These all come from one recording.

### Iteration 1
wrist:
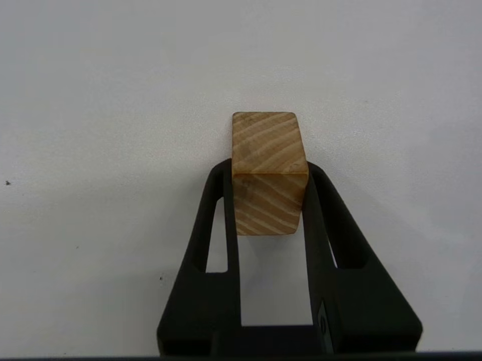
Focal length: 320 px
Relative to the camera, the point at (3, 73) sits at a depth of 0.125 metres.

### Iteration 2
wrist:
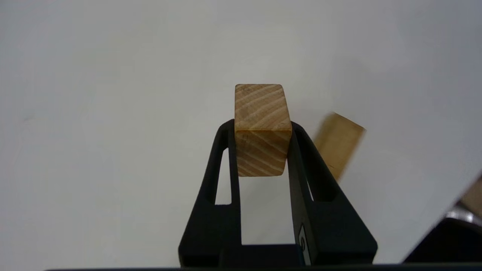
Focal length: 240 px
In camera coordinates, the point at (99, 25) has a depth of 0.279 metres.

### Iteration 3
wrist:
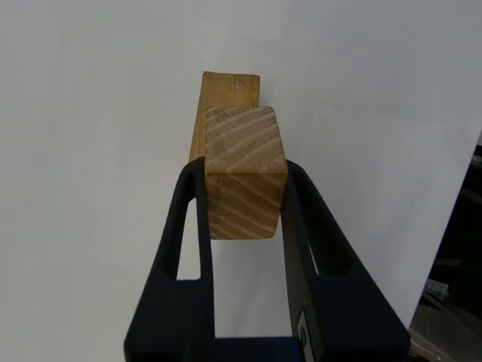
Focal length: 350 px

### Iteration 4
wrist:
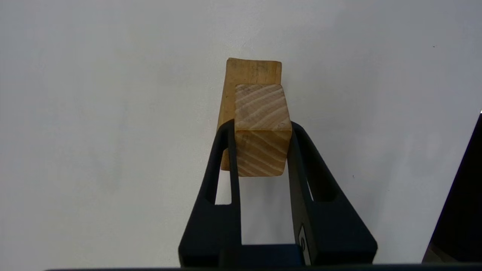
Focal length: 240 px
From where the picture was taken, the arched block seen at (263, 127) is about 0.105 metres away.
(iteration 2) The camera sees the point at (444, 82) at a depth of 0.274 metres.
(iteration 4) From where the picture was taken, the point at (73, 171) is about 0.178 metres away.
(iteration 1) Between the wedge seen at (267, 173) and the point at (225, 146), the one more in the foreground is the wedge seen at (267, 173).
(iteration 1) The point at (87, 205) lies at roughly 0.127 metres from the camera.
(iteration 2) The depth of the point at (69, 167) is 0.272 metres.
